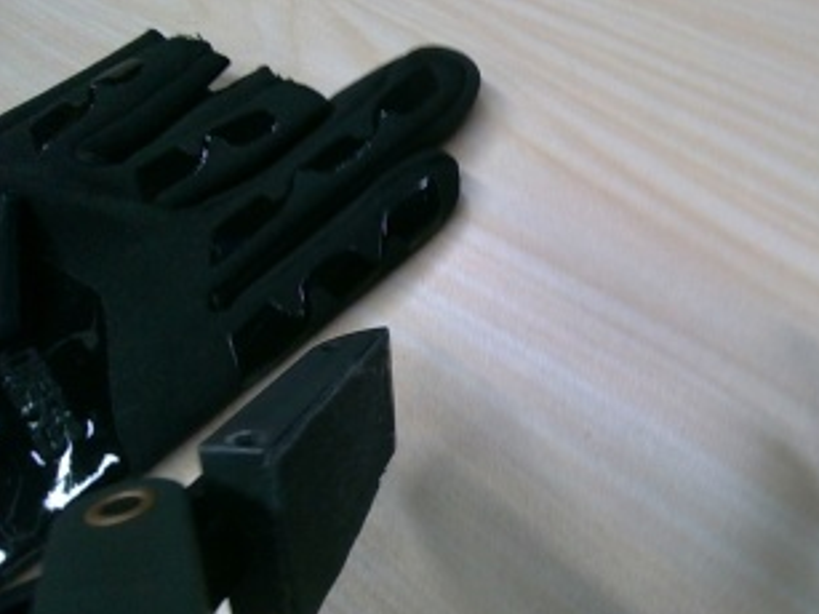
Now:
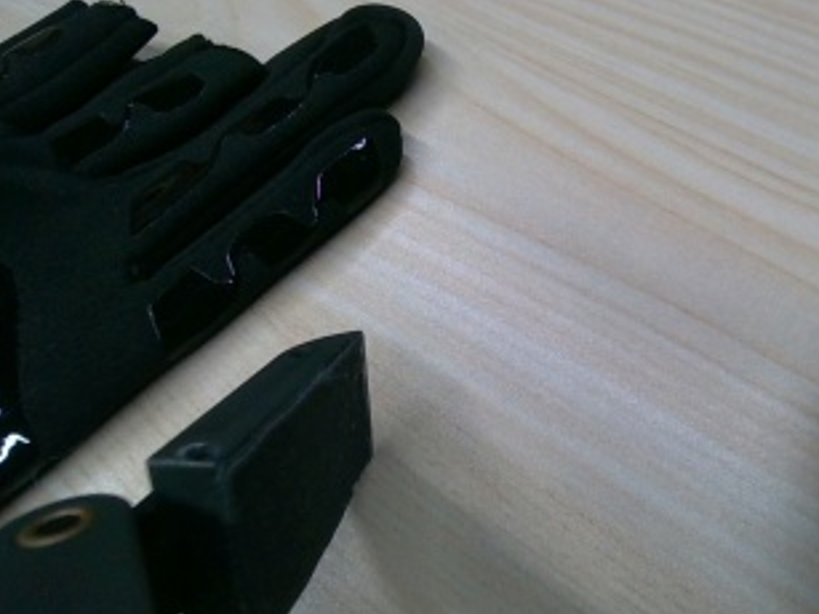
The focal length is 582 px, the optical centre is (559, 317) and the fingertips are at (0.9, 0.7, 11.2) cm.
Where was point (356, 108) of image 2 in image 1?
[418, 147]
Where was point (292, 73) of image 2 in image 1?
[358, 111]
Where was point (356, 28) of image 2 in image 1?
[418, 69]
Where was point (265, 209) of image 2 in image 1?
[335, 245]
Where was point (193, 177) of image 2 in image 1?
[268, 211]
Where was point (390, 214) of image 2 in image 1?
[448, 251]
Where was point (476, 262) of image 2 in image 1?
[524, 298]
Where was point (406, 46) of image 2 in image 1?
[465, 89]
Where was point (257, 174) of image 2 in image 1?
[326, 210]
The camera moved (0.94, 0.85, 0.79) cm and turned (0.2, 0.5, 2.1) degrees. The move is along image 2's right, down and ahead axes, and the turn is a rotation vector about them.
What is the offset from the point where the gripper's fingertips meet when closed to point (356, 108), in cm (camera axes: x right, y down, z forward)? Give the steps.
Match in image 1: (418, 147)
Lens distortion: small
Corrected for the turn = (418, 147) rotated by (-0.2, -0.5, -2.1) degrees = (407, 154)
Shift in x = 407 - 356 = 51 px
Pixels from centre = 407 - 559 = -152 px
Depth = (focal length · move right - pixels from centre · move ahead) / shift = (582 · 0.94 - (-152) · 0.79) / 51 = (547.08 - (-120.08)) / 51 = 667.16 / 51 = 13.1 cm
Right of the camera = (x - centre x) · depth / focal length = (356 - 559) · 13.1 / 582 = -4.6 cm
Down from the camera = (y - centre y) · depth / focal length = (108 - 317) · 13.1 / 582 = -4.7 cm
Offset = (right, down, depth) - fingertips = (-4.6, -4.7, 13.1) - (0.9, 0.7, 11.2) = (-5.5, -5.4, 1.9) cm
Would the fingertips close on that exact spot? no
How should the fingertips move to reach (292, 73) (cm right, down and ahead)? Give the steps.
Match in image 1: (358, 111)
Lens distortion: small
Corrected for the turn = (358, 111) rotated by (-0.2, -0.5, -2.1) degrees = (345, 120)
Shift in x = 345 - 292 = 53 px
Pixels from centre = 345 - 559 = -214 px
Depth = (focal length · move right - pixels from centre · move ahead) / shift = (582 · 0.94 - (-214) · 0.79) / 53 = (547.08 - (-169.06)) / 53 = 716.14 / 53 = 13.5 cm
Right of the camera = (x - centre x) · depth / focal length = (292 - 559) · 13.5 / 582 = -6.2 cm
Down from the camera = (y - centre y) · depth / focal length = (73 - 317) · 13.5 / 582 = -5.7 cm
Offset = (right, down, depth) - fingertips = (-6.2, -5.7, 13.5) - (0.9, 0.7, 11.2) = (-7.1, -6.4, 2.3) cm
Would the fingertips close on that exact spot? no
